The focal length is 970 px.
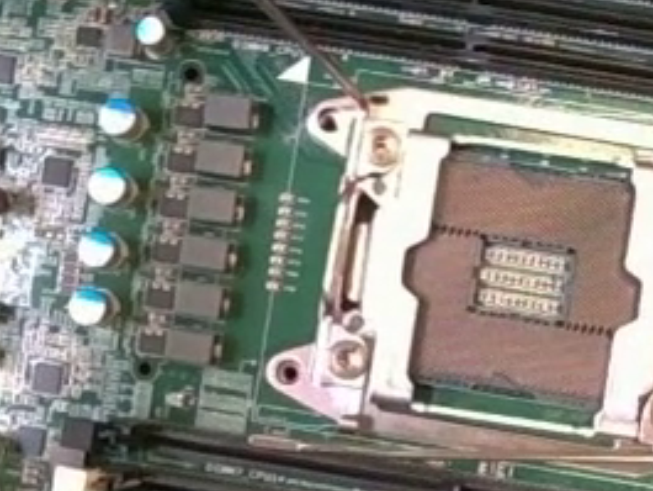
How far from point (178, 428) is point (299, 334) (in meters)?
0.03

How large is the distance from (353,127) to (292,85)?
0.02 m

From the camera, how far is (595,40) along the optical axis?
219mm

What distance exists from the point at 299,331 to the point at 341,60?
0.06m

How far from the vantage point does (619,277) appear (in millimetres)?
211

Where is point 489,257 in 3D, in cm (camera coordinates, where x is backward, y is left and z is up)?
(-21.5, -3.6, -0.3)

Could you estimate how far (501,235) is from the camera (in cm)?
21.4

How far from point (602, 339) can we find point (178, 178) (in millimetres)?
101

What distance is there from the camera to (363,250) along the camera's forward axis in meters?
0.21

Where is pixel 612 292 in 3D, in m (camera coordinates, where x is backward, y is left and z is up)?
(-0.210, -0.062, -0.010)

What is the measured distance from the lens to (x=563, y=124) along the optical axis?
0.22m

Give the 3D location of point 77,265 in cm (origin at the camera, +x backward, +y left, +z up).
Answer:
(-22.3, 5.6, -0.5)

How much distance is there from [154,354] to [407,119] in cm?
7.7

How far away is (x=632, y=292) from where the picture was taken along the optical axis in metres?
0.21

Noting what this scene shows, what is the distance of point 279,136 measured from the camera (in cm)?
22.3

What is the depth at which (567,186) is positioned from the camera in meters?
0.21

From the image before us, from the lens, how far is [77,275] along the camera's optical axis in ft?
0.73

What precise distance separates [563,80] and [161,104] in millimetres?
89
